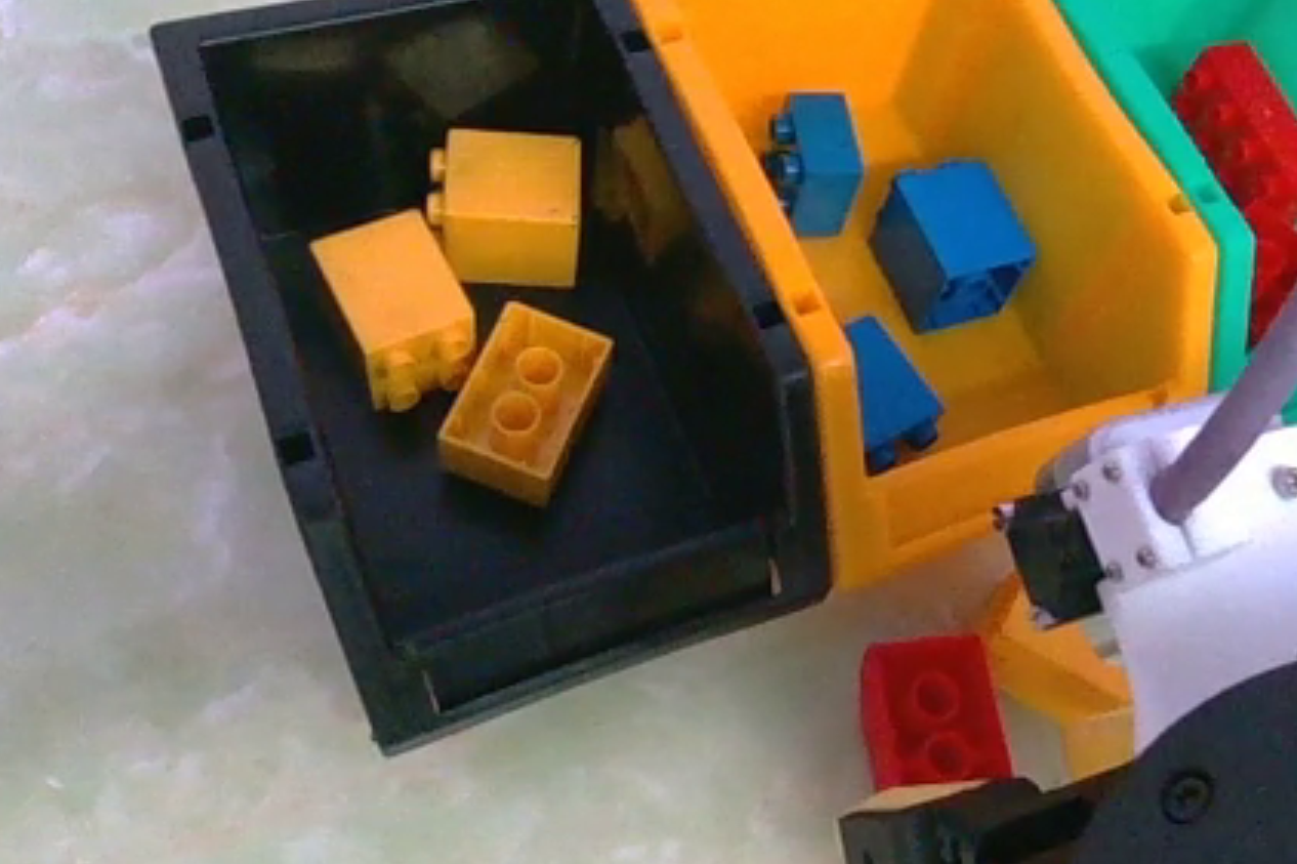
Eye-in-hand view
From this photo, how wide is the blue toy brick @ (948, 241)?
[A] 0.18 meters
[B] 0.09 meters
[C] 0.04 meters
C

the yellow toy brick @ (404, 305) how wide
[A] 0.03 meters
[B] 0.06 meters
A

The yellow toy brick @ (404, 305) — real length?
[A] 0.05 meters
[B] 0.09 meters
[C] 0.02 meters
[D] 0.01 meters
A

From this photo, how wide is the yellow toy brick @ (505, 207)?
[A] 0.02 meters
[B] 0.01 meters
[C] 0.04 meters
C

